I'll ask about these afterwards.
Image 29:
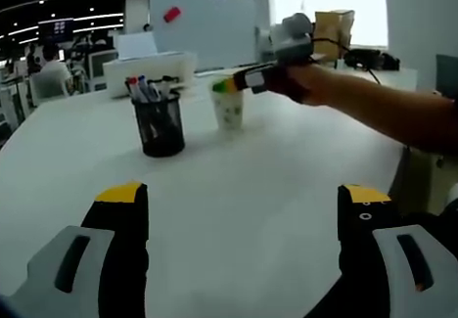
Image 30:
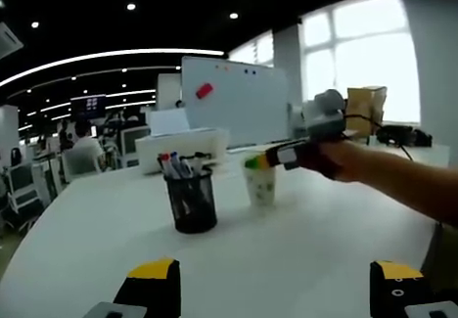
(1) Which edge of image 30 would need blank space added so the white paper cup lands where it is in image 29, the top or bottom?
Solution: Bottom.
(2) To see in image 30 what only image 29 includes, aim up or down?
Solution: Down.
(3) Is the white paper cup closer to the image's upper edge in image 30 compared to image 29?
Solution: No.
